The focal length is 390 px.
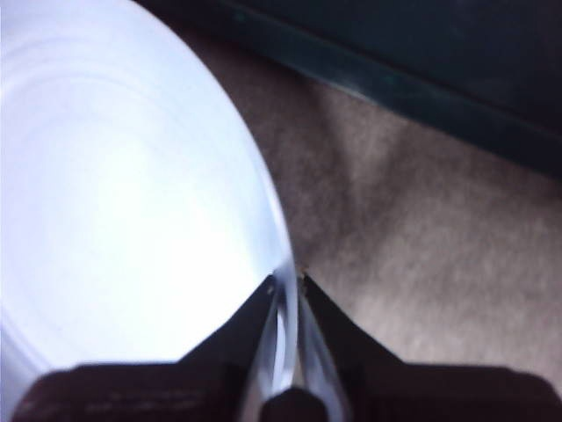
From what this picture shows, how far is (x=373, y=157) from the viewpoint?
11.8 centimetres

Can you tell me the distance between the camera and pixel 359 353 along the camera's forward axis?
0.274 feet

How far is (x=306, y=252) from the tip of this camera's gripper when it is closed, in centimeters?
1.8

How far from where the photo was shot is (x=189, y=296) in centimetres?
15.6

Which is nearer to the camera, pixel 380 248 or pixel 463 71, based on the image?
pixel 463 71

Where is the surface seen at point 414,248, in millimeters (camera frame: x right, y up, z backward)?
(38, -12, -121)

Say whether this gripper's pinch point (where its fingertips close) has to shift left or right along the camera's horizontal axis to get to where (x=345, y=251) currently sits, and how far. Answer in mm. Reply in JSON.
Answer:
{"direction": "right", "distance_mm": 18}

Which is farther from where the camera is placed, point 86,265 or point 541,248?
point 86,265

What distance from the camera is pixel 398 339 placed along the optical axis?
0.424 feet

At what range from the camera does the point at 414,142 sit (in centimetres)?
11.3

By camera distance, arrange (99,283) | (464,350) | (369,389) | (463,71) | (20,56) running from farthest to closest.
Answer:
(99,283), (20,56), (464,350), (463,71), (369,389)

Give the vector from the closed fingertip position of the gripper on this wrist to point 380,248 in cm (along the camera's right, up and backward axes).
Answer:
(2.8, 1.8, 0.0)

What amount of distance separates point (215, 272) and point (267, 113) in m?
0.063

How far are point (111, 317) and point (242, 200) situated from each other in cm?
8.8

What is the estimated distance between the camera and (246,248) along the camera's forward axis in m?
0.141

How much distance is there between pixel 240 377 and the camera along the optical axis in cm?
7.2

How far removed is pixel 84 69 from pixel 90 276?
3.33 inches

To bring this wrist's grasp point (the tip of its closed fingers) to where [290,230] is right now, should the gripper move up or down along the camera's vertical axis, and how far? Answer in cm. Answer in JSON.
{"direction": "up", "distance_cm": 2.3}

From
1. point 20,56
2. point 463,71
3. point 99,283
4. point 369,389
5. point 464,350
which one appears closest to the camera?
point 369,389

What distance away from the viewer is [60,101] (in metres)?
0.151

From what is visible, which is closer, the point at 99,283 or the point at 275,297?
the point at 275,297

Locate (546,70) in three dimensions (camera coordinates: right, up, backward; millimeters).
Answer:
(63, 34, -97)

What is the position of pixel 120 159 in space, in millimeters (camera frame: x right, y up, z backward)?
(-63, 19, -149)

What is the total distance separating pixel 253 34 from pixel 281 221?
5.5cm

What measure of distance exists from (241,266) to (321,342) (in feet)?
0.200

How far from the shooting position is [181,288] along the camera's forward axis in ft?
0.514
